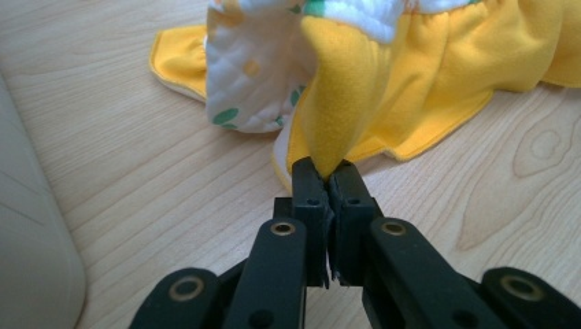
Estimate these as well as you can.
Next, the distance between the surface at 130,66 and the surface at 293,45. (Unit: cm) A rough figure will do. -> roughly 12 centimeters
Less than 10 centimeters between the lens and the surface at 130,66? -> no
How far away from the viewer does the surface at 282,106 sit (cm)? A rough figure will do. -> roughly 14 centimeters
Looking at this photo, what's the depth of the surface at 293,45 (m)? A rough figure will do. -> roughly 0.12 meters
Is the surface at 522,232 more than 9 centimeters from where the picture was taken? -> yes
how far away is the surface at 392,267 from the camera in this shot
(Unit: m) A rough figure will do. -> roughly 0.06 meters
